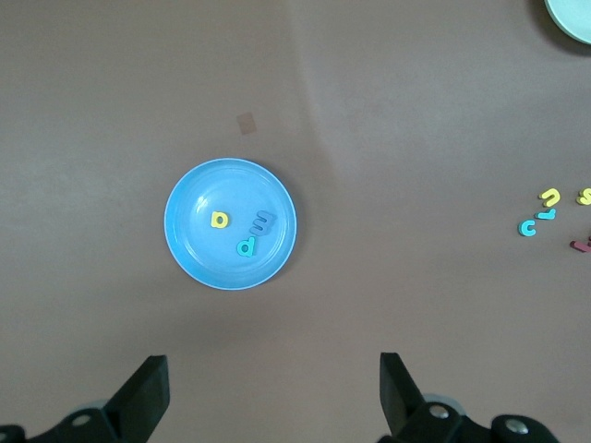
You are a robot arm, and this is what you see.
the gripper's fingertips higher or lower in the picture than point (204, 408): higher
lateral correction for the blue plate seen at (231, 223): left
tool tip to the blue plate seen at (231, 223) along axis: 0.392 m
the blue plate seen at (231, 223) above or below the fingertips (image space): above
